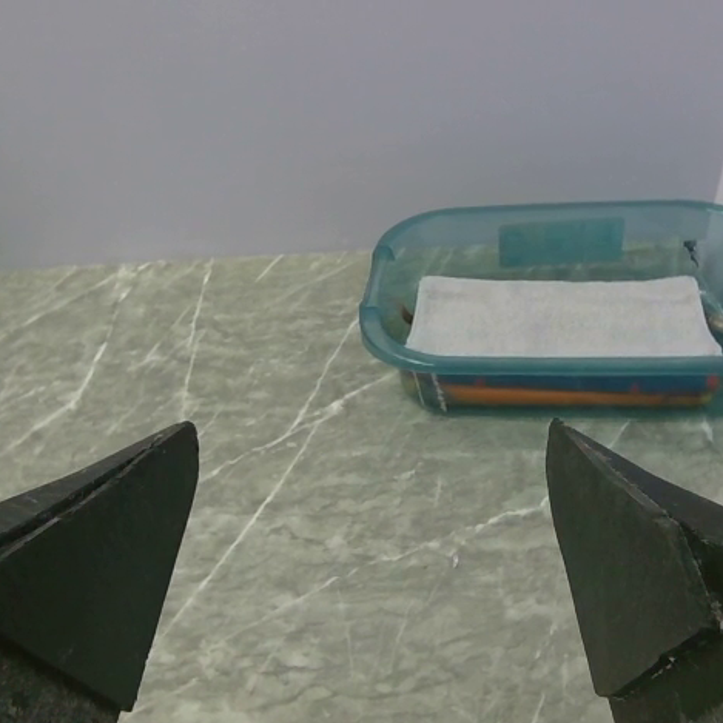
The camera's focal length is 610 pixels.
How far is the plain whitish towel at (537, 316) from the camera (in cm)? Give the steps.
Physical size ≈ 25.1 cm
Opposite edges: (415, 316), (703, 316)
Size in pixels = 703 − 415 = 288 px
Distance from the camera = focal length × physical size ÷ size in pixels = 610 × 25.1 ÷ 288 = 53.2 cm
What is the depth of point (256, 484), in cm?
49.1
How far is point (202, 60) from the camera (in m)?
0.62
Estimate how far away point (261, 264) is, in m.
0.75
